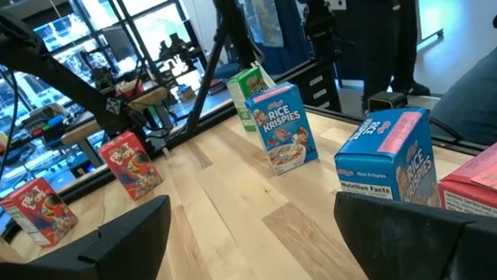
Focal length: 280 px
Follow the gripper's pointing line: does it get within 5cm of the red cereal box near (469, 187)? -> No.
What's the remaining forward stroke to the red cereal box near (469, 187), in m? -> 0.029
